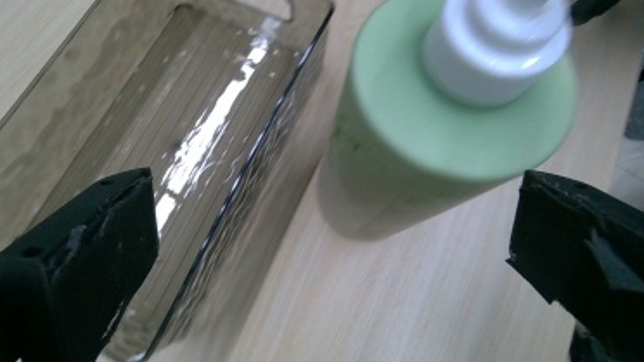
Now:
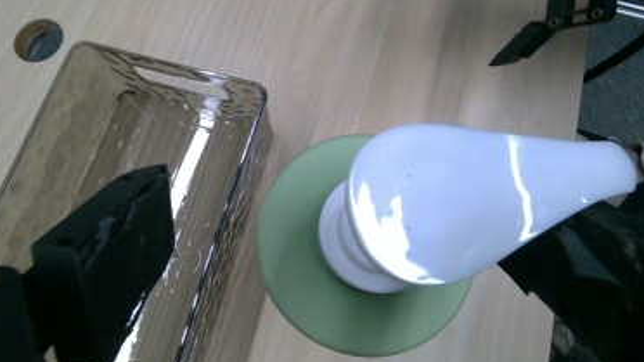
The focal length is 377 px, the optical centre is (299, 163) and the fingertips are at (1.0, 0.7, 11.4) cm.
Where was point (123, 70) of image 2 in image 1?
out of view
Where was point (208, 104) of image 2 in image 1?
[265, 27]
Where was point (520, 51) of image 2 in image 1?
[592, 8]
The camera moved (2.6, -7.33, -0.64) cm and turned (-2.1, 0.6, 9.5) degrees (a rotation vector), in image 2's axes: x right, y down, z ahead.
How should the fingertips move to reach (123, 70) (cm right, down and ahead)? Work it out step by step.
In image 1: out of view, so can't triangulate
Estimated depth ~ 31.1 cm
Right of the camera = (x - centre x) * depth / focal length = (123 - 299) * 31.1 / 377 = -14.5 cm
Down from the camera = (y - centre y) * depth / focal length = (70 - 163) * 31.1 / 377 = -7.7 cm
From the fingertips = (right, down, depth) - fingertips = (-14.5, -7.7, 31.1) - (1.0, 0.7, 11.4) = (-15.5, -8.4, 19.7) cm
Would the fingertips close on that exact spot? no
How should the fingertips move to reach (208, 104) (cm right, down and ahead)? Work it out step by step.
In image 1: (265, 27)
Lens distortion: small
Without the rotation = (265, 27) rotated by (2.1, -0.6, -9.5) degrees = (237, 19)
Shift in y = 19 - 104 = -85 px
Pixels from centre = 19 - 163 = -144 px
Depth = (focal length * move down - pixels from centre * move ahead) / shift = (377 * (-7.33) - (-144) * (-0.64)) / (-85) = (-2763.41 - 92.16) / (-85) = -2855.57 / (-85) = 33.6 cm
Right of the camera = (x - centre x) * depth / focal length = (208 - 299) * 33.6 / 377 = -8.1 cm
Down from the camera = (y - centre y) * depth / focal length = (104 - 163) * 33.6 / 377 = -5.3 cm
From the fingertips = (right, down, depth) - fingertips = (-8.1, -5.3, 33.6) - (1.0, 0.7, 11.4) = (-9.1, -6.0, 22.2) cm
Would the fingertips close on that exact spot? no
